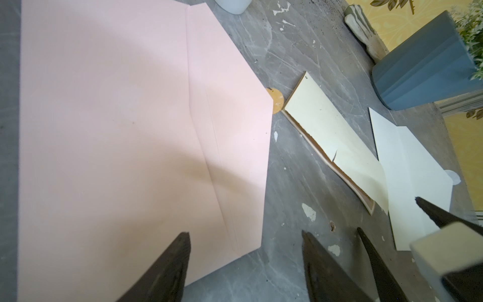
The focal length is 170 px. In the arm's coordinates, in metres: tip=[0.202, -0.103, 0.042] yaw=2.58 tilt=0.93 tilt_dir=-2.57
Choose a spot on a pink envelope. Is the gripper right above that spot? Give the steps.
Pink envelope: at (146, 101)
Spot straight below the gripper: (219, 234)
Error right in the picture ≈ -0.062 m
Error up in the picture ≈ 0.087 m
Picture right, in the arm's axes = (cos(yaw), sin(yaw)) = (cos(2.58), sin(2.58)) = (-0.846, 0.533)
Picture up, in the arm's axes = (-sin(yaw), cos(yaw)) = (-0.533, -0.846)
Move = error right × picture right + error up × picture up = -0.062 × (-0.846, 0.533) + 0.087 × (-0.533, -0.846) = (0.006, -0.107) m
New position = tip + move = (0.202, -0.103) + (0.006, -0.107) = (0.208, -0.210) m
Distance to move = √(0.006² + (-0.107)²) = 0.107 m
Lined up (within 0.02 m)? 0.107 ≥ 0.02, so no
